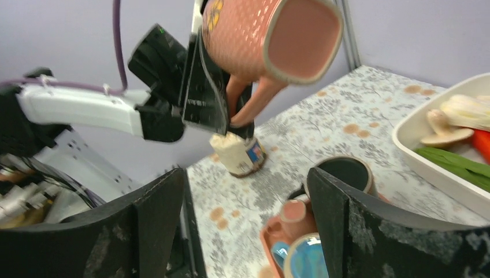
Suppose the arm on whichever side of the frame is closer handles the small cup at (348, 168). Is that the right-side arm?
yes

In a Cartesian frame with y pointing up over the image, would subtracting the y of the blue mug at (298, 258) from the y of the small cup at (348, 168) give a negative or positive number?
positive

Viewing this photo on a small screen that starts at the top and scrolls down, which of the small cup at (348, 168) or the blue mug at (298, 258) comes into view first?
the small cup

